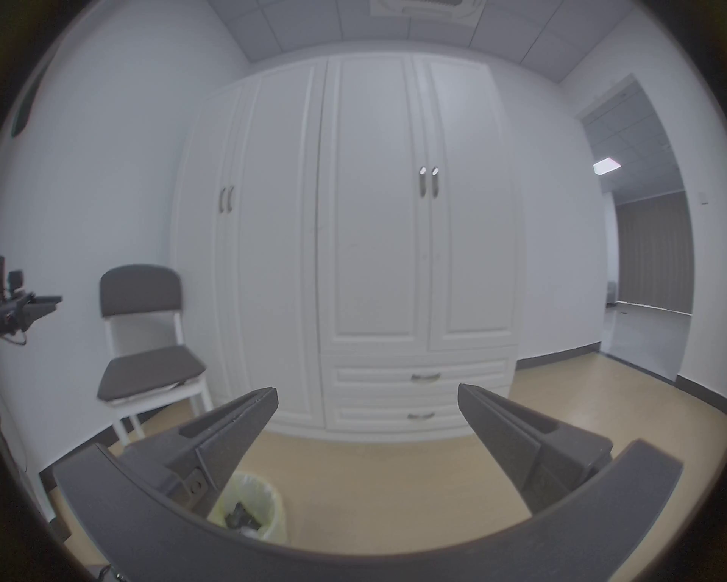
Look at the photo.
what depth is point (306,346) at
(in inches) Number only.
27.7
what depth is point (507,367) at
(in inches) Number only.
26.1
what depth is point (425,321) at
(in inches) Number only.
26.4
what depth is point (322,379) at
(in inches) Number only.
28.0
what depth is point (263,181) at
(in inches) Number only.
25.7
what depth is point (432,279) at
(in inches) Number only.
25.8
